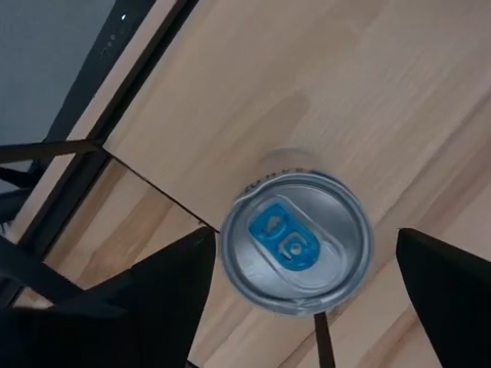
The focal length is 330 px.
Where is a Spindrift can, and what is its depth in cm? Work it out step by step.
Pixel: (296, 234)
Opposite edges: (237, 200), (363, 278)
Size in pixels = sqrt((363 - 237)^2 + (278 - 200)^2) = 148 px
True size: about 5.3 cm
Depth = focal length * true size / size in pixels = 330 * 5.3 / 148 = 11.8 cm
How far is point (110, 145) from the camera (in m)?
0.24
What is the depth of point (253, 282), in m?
0.12
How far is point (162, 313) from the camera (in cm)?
6.9
